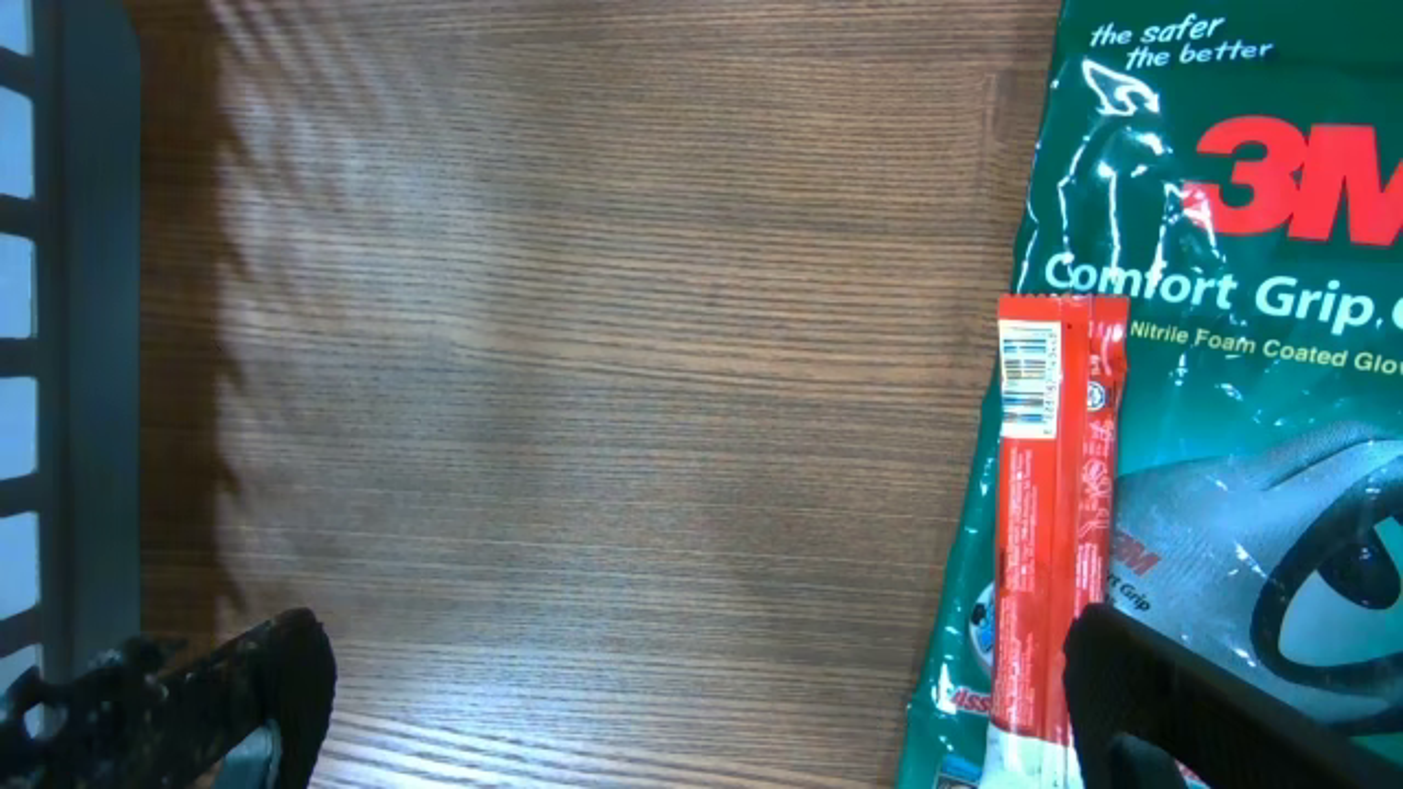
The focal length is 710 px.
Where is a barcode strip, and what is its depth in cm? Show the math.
Position in the image: (1031, 338)
Opposite edges: (1030, 323), (1030, 437)
Apparent size = 437 - 323 = 114 px
Real size ≈ 3.1 cm
Distance from the camera = focal length * real size / apparent size = 710 * 3.1 / 114 = 19.3 cm
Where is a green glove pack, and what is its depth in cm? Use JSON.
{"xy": [1215, 189], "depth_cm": 18.1}
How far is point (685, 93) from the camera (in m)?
0.216
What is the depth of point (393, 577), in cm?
23.4
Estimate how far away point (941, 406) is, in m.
0.214
